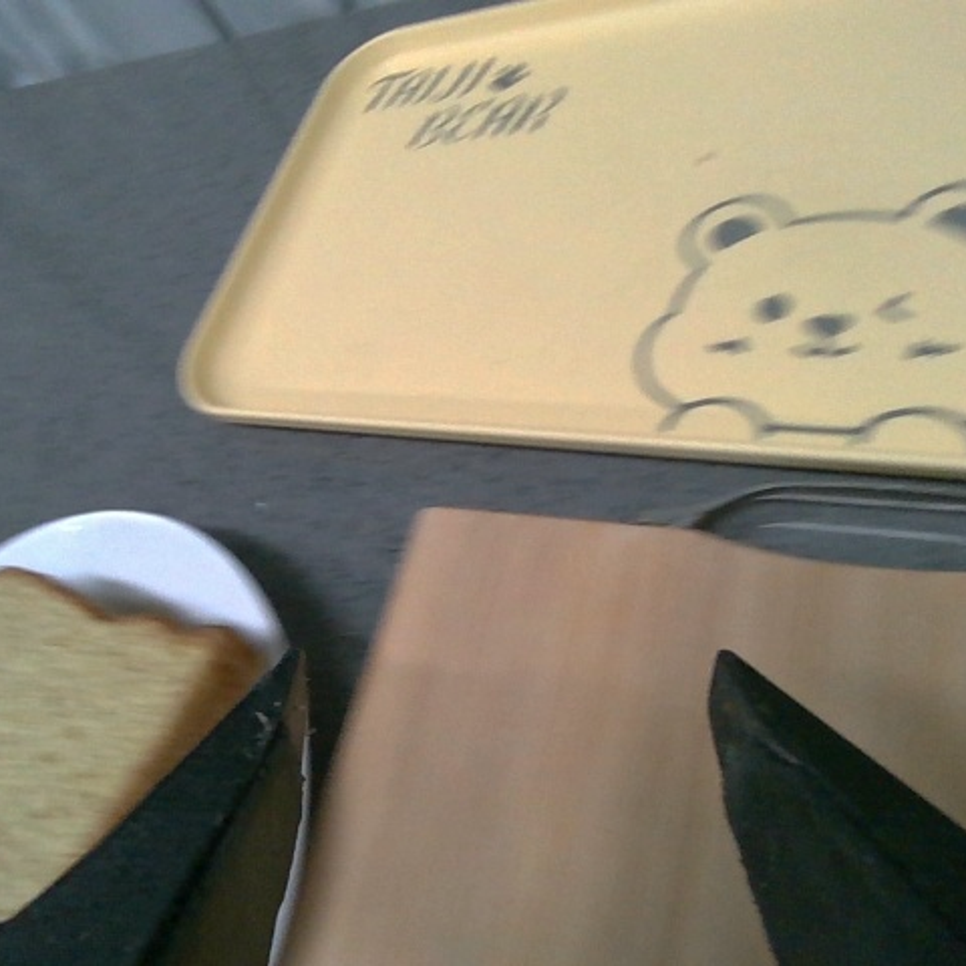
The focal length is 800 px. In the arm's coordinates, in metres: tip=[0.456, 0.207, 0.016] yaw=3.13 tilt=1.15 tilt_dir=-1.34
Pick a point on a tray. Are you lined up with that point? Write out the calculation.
Tray: at (705, 230)
Where the gripper would land if lowered vertically: (662, 806)
Error right in the picture ≈ 0.035 m
Error up in the picture ≈ 0.179 m
Picture right, in the arm's axes = (cos(yaw), sin(yaw)) = (cos(3.13), sin(3.13)) = (-1.000, 0.012)
Picture up, in the arm's axes = (-sin(yaw), cos(yaw)) = (-0.012, -1.000)
Move = error right × picture right + error up × picture up = 0.035 × (-1.000, 0.012) + 0.179 × (-0.012, -1.000) = (-0.037, -0.179) m
Goal = tip + move = (0.456, 0.207) + (-0.037, -0.179) = (0.419, 0.028) m
Distance to move = √((-0.037)² + (-0.179)²) = 0.183 m
Lined up (within 0.02 m)? 0.183 ≥ 0.02, so no
